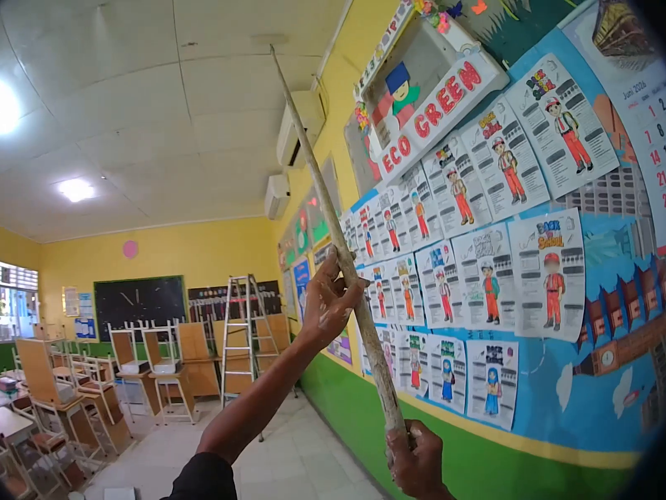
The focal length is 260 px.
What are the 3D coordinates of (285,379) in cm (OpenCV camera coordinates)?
(-6.5, 18.5, 32.6)

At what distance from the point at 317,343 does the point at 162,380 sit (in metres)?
4.19

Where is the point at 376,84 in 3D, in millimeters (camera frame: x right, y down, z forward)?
(230, -813, 1063)

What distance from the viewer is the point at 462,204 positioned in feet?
2.34

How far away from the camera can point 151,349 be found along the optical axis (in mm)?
3034

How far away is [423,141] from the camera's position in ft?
2.46

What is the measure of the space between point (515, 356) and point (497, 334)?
0.301 ft

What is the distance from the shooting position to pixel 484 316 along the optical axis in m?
0.66

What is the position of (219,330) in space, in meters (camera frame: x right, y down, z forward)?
(-2.204, 1.605, 4.486)

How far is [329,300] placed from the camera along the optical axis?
361 mm

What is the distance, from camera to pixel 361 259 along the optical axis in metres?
1.40

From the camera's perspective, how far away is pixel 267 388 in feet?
1.01

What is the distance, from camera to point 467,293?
724mm

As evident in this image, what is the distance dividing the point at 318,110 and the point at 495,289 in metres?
1.70

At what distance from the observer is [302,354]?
0.34 meters

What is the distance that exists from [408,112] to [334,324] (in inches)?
35.56
